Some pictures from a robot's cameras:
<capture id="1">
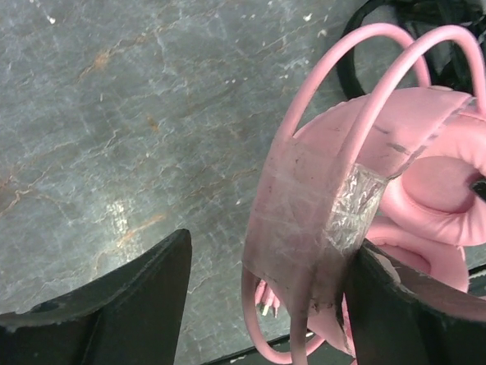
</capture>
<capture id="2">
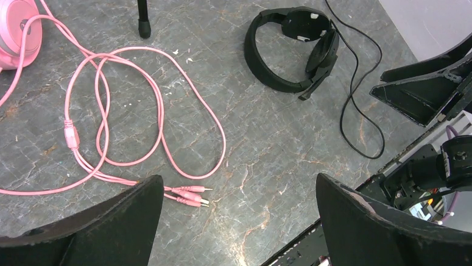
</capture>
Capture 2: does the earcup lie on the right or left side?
Left.

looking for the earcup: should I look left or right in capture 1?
Right.

